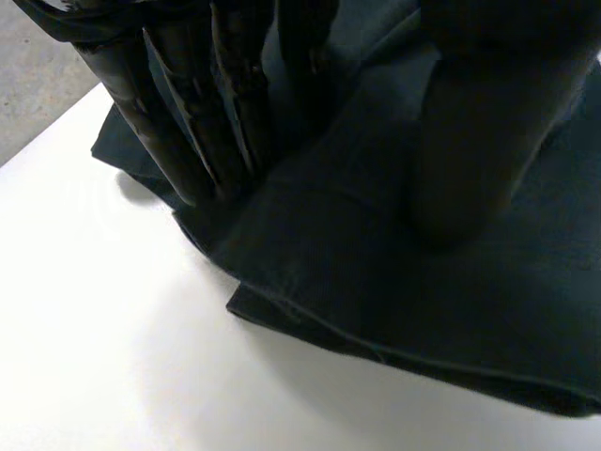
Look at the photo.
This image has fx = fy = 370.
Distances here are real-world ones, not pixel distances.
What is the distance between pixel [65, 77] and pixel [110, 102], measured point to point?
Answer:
Approx. 3.4 inches
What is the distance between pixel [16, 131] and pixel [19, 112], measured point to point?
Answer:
Approx. 1.0 inches
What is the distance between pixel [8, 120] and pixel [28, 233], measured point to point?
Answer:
Approx. 8.2 inches
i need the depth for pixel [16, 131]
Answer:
Approx. 20.0 inches
